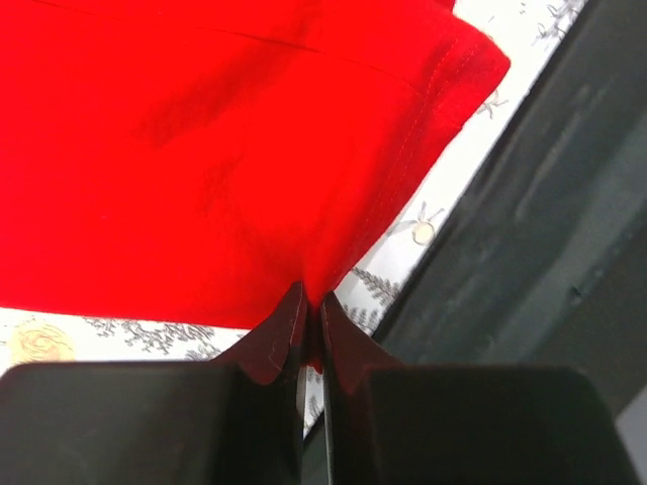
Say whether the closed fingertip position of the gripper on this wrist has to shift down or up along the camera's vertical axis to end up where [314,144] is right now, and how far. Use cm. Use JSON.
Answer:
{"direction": "up", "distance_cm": 5.2}

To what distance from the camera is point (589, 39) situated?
5.11 inches

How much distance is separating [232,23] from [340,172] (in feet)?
0.19

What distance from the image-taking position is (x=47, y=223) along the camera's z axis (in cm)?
14.1

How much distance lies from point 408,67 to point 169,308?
12.2 centimetres

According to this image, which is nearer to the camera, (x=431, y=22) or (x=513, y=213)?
(x=431, y=22)

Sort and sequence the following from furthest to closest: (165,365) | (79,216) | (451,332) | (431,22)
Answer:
(451,332)
(79,216)
(431,22)
(165,365)

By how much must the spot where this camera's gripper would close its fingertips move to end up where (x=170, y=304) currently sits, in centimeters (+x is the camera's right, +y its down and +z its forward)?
(-5.5, 0.5, 0.3)

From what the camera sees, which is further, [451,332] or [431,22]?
[451,332]

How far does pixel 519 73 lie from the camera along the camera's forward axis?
0.13m

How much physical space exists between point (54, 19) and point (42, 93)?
0.89 inches

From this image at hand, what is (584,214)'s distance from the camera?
0.15m

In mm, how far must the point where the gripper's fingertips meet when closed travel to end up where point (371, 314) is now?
27

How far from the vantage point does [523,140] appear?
0.14 m

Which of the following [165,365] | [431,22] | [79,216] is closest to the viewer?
[165,365]

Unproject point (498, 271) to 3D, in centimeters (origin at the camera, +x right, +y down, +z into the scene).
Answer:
(7.2, 1.0, 15.5)

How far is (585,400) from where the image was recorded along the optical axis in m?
0.03

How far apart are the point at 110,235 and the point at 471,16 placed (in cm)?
14.4

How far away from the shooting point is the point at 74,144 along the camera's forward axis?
0.13 m

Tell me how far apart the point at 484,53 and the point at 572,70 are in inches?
1.30

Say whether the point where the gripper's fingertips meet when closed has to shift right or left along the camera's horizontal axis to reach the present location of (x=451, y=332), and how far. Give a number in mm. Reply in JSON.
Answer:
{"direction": "right", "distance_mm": 57}

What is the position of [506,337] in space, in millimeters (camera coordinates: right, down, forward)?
(80, 38, 165)

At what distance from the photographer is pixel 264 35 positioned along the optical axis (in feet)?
0.40

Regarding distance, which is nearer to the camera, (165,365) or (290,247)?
(165,365)

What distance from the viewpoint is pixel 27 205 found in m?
0.14

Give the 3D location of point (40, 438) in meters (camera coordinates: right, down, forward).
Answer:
(-0.021, 0.015, 0.030)

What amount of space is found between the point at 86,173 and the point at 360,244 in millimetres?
99
